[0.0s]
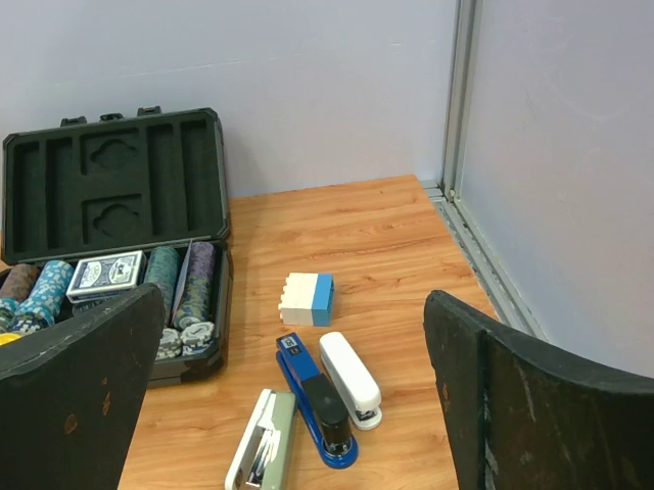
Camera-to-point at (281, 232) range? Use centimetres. 71.0
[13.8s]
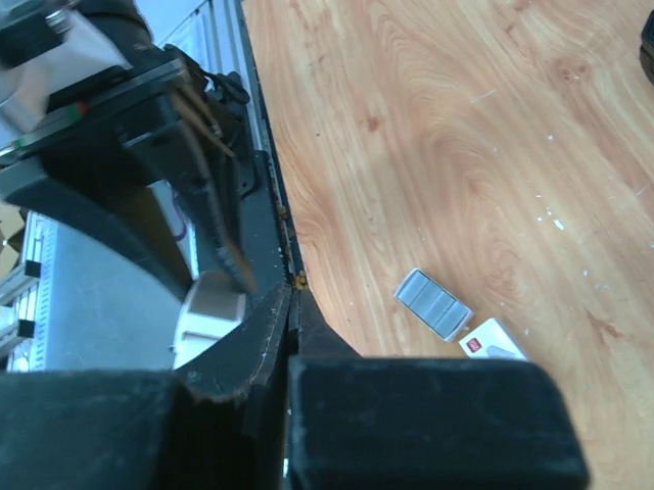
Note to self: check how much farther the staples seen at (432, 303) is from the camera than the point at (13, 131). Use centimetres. 22.8
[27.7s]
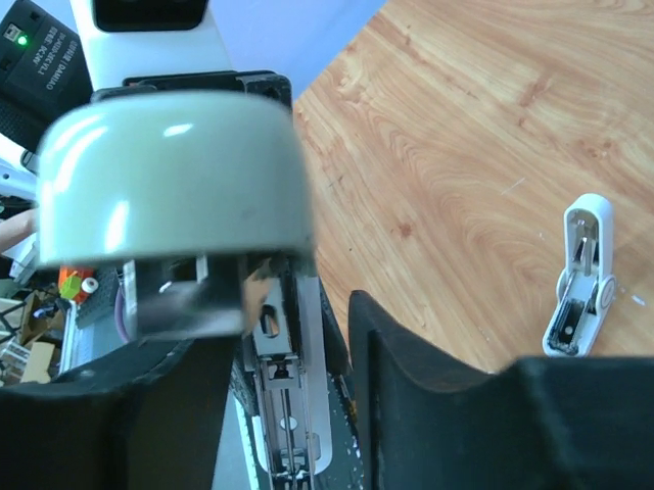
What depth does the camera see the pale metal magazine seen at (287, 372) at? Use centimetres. 15.1
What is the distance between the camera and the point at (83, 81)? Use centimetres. 21.3
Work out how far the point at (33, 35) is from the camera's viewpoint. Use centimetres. 19.8
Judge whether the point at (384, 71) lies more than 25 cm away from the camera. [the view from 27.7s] Yep.
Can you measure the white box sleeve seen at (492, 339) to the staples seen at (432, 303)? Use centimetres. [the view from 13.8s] 5.0
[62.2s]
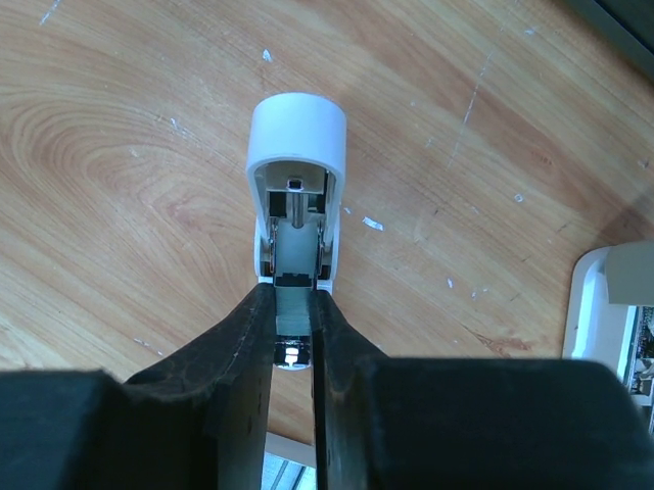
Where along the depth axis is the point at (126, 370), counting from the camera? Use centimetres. 17.6
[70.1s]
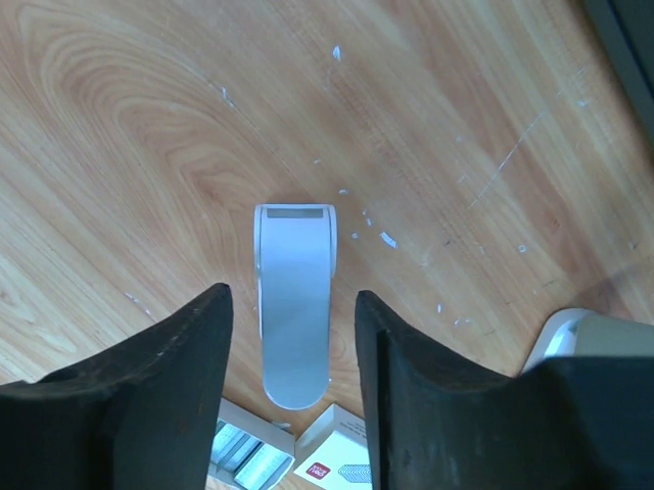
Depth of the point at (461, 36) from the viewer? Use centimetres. 14.7
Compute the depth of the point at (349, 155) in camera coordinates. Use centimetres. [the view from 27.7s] 53.8
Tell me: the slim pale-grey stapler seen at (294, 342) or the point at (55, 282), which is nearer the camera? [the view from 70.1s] slim pale-grey stapler seen at (294, 342)
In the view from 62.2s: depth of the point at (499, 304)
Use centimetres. 17.4
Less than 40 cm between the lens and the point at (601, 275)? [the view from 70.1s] Yep.
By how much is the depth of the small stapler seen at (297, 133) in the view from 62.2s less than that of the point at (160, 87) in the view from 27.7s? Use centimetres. 7.7
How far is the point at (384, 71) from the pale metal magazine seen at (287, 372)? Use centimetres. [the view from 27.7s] 49.4
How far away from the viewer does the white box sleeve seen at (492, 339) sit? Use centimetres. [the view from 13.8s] 30.0
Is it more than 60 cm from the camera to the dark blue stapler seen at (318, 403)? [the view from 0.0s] Nope.
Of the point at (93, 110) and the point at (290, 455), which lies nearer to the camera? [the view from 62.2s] point at (93, 110)
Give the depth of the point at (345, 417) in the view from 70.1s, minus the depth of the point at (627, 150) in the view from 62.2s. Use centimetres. 3.2
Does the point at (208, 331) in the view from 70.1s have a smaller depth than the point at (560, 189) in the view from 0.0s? Yep.
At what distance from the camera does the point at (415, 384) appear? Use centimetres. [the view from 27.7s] 6.6
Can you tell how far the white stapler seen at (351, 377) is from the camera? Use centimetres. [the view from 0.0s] 43.1
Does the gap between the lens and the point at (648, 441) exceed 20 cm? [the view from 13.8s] Yep.
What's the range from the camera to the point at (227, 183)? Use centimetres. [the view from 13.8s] 23.6
